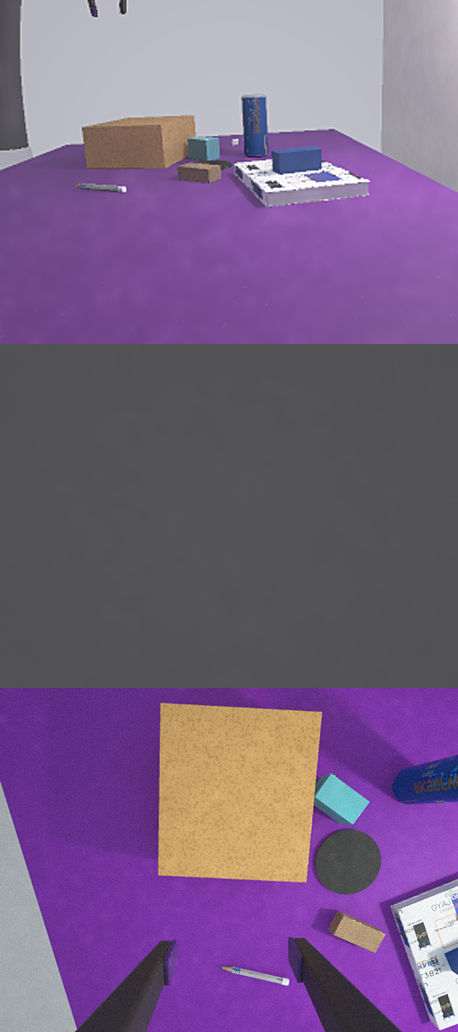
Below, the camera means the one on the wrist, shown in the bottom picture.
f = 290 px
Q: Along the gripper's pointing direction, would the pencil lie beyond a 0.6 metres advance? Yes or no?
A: No.
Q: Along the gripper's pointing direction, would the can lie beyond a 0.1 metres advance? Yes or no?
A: Yes.
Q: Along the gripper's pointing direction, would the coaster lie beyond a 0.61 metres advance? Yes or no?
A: No.
